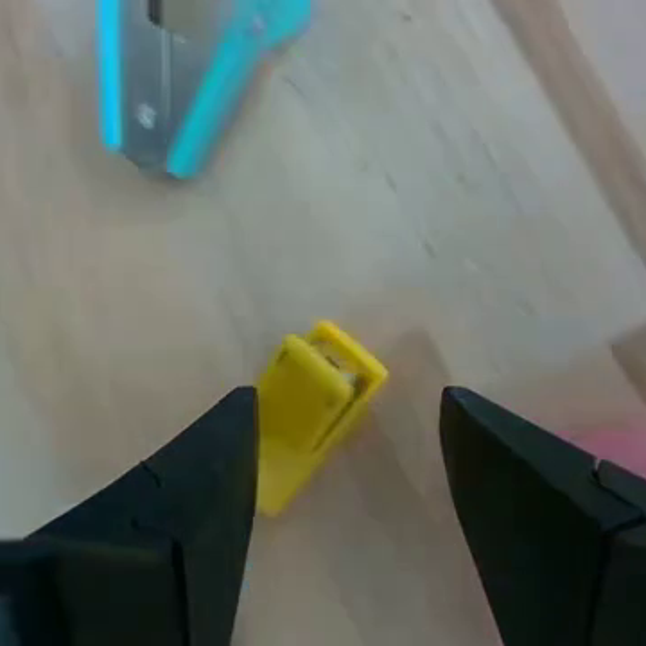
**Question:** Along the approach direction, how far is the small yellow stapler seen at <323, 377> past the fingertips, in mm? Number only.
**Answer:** 7

